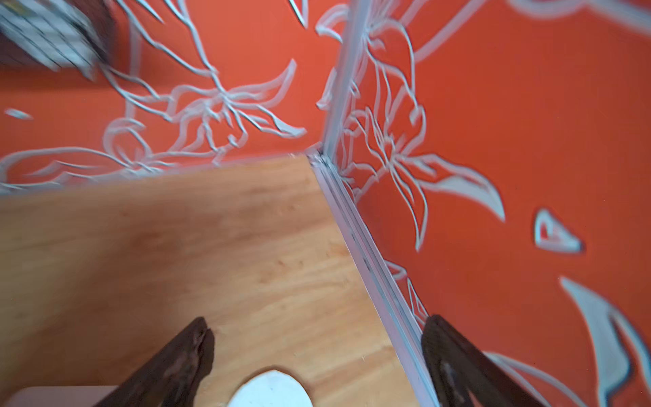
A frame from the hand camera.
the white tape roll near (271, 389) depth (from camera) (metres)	0.311
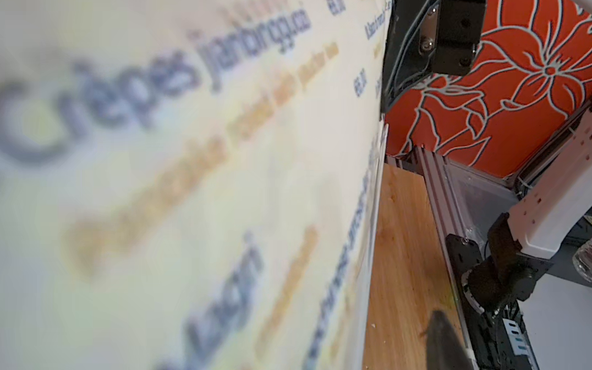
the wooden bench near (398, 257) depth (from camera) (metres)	0.568
